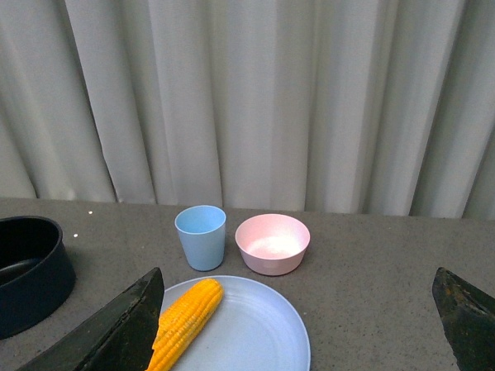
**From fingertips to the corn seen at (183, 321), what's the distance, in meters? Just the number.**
0.321

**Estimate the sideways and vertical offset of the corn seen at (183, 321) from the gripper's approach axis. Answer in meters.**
0.104 left / 0.241 down

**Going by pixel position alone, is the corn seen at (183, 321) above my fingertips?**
no

